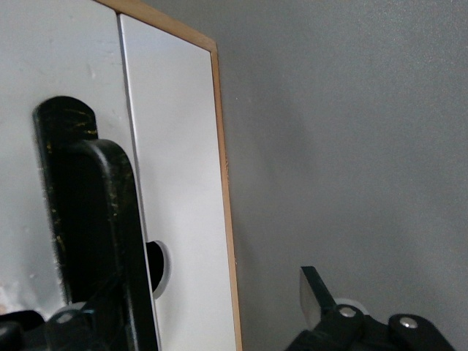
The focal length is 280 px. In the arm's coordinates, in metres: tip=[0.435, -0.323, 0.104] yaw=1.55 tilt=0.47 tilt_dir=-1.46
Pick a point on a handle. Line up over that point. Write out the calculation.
Handle: pixel (83, 219)
Going straight down, the gripper lands at: (279, 228)
Offset right in the image ~ -0.044 m
Offset up in the image ~ 0.048 m
Image right, in the arm's axes = (cos(yaw), sin(yaw)) = (cos(1.55), sin(1.55)) = (0.021, 1.000)
Image up, in the arm's axes = (-sin(yaw), cos(yaw)) = (-1.000, 0.021)
Move = offset right * image right + offset up * image up = -0.044 * (0.021, 1.000) + 0.048 * (-1.000, 0.021) = (-0.049, -0.043) m
New position = tip + move = (0.435, -0.323) + (-0.049, -0.043) = (0.386, -0.366) m
Distance to move = sqrt((-0.049)**2 + (-0.043)**2) = 0.065 m
Lined up already (within 0.02 m)? 0.065 >= 0.02, so no
